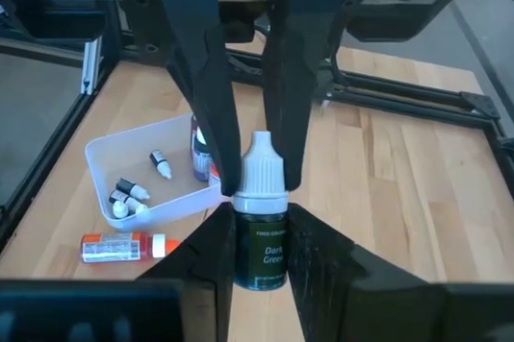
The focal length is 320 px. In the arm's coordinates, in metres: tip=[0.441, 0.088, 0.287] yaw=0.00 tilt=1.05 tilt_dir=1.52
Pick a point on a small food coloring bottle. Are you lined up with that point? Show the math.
Small food coloring bottle: pixel (263, 251)
Going straight down, the gripper lands at: (257, 225)
Offset right in the picture ≈ 0.000 m
Offset up in the picture ≈ -0.013 m
Picture right, in the arm's axes = (cos(yaw), sin(yaw)) = (cos(0.00), sin(0.00)) = (1.000, 0.000)
Picture up, in the arm's axes = (-sin(yaw), cos(yaw)) = (0.000, 1.000)
Move = offset right * picture right + offset up * picture up = 0.000 * (1.000, 0.000) + (-0.013) * (0.000, 1.000) = (0.000, -0.013) m
New position = tip + move = (0.441, 0.088) + (0.000, -0.013) = (0.441, 0.075) m
Length of the move = sqrt(0.000^2 + (-0.013)^2) = 0.013 m
Lined up (within 0.02 m)? 0.013 < 0.02, so yes
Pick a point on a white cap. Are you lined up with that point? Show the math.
White cap: pixel (261, 171)
Going straight down, the gripper lands at: (257, 225)
Offset right in the picture ≈ -0.002 m
Offset up in the picture ≈ 0.007 m
Picture right, in the arm's axes = (cos(yaw), sin(yaw)) = (cos(0.00), sin(0.00)) = (1.000, 0.000)
Picture up, in the arm's axes = (-sin(yaw), cos(yaw)) = (0.000, 1.000)
Move = offset right * picture right + offset up * picture up = -0.002 * (1.000, 0.000) + 0.007 * (0.000, 1.000) = (-0.002, 0.007) m
New position = tip + move = (0.441, 0.088) + (-0.002, 0.007) = (0.439, 0.095) m
Length of the move = sqrt((-0.002)^2 + 0.007^2) = 0.007 m
Lined up (within 0.02 m)? 0.007 < 0.02, so yes
